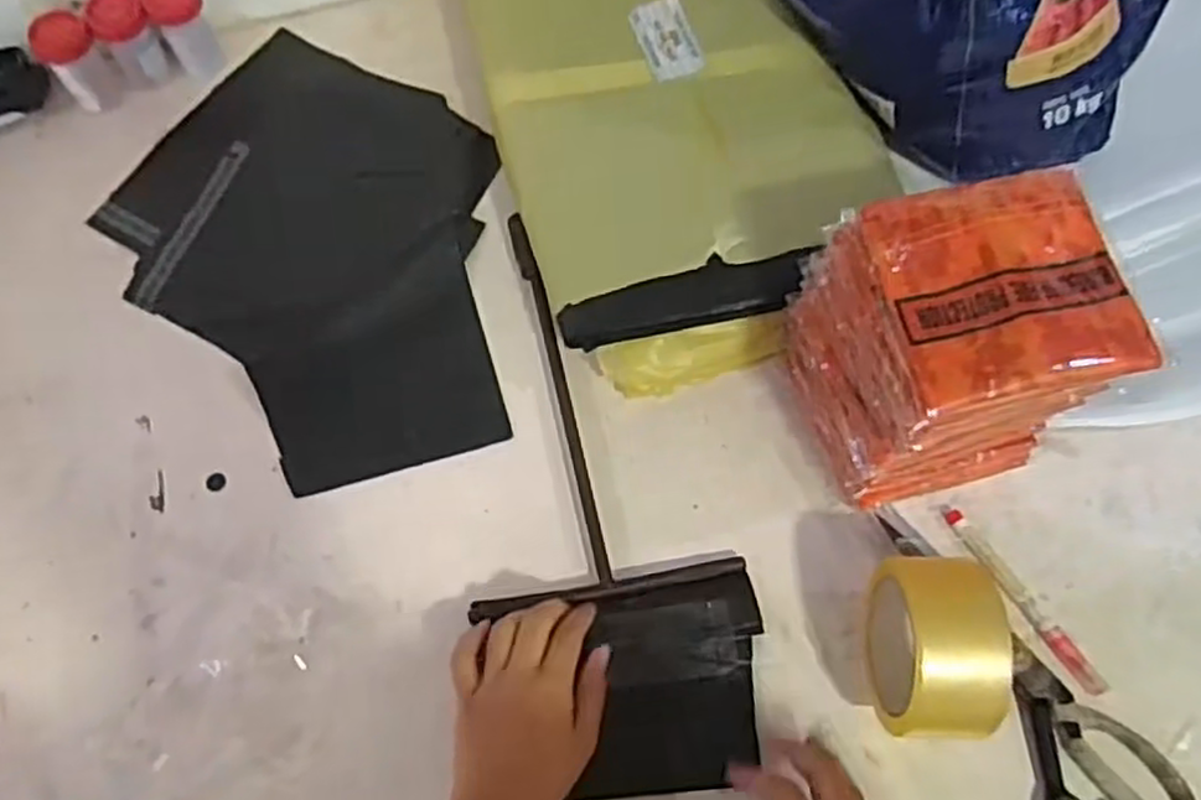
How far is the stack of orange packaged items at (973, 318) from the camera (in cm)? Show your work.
Opposite edges: (799, 406), (1111, 252)
Actual size: about 21.3 cm
Size in pixels = sqrt((1111 - 799)^2 + (406 - 252)^2) = 348 px
Focal length: about 860 px
Distance from the camera = focal length * actual size / size in pixels = 860 * 21.3 / 348 = 52.6 cm
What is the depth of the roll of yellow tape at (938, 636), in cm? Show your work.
Opposite edges: (938, 558), (938, 737)
Actual size: about 10.4 cm
Size in pixels = 737 - 558 = 179 px
Distance from the camera = focal length * actual size / size in pixels = 860 * 10.4 / 179 = 50.0 cm
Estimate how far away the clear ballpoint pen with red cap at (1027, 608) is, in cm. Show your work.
Opposite edges: (943, 510), (1097, 697)
Actual size: about 15.7 cm
Size in pixels = sqrt((1097 - 943)^2 + (697 - 510)^2) = 242 px
Distance from the camera = focal length * actual size / size in pixels = 860 * 15.7 / 242 = 55.8 cm
